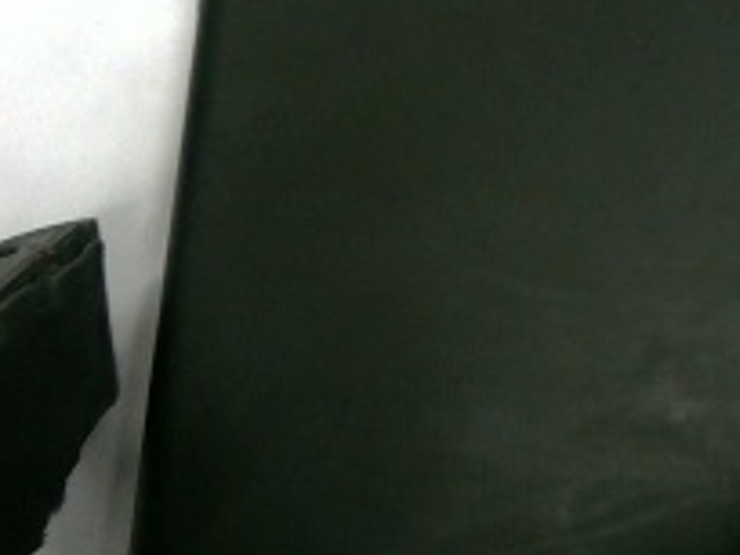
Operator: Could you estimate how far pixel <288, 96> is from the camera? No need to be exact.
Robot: roughly 10 cm
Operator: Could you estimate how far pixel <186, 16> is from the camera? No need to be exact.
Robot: roughly 11 cm
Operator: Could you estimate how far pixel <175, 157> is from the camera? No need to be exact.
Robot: roughly 11 cm
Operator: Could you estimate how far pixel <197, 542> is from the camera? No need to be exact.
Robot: roughly 8 cm
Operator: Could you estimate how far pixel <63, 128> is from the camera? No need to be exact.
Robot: roughly 11 cm
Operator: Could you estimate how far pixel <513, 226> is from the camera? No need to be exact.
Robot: roughly 9 cm
